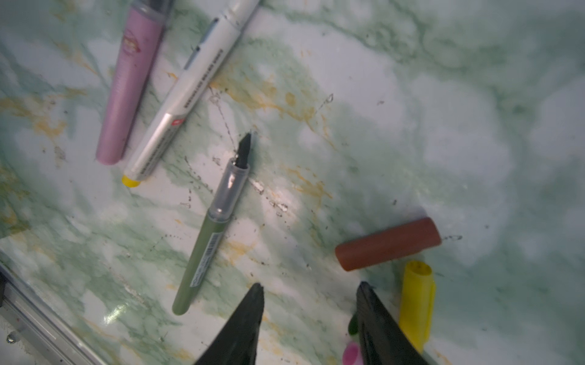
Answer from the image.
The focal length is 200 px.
Judging by eye, the open-mouthed yellow plastic cap at pixel (x=416, y=303) is 9 centimeters from the camera.
Physically, the matt brown cylindrical cap at pixel (x=388, y=243) is about 4 centimeters in length.
The scene depth at the matt brown cylindrical cap at pixel (x=388, y=243) is 9 centimeters.
The matt brown cylindrical cap at pixel (x=388, y=243) lies at a distance from the open-mouthed yellow plastic cap at pixel (x=416, y=303) of about 3 centimeters.
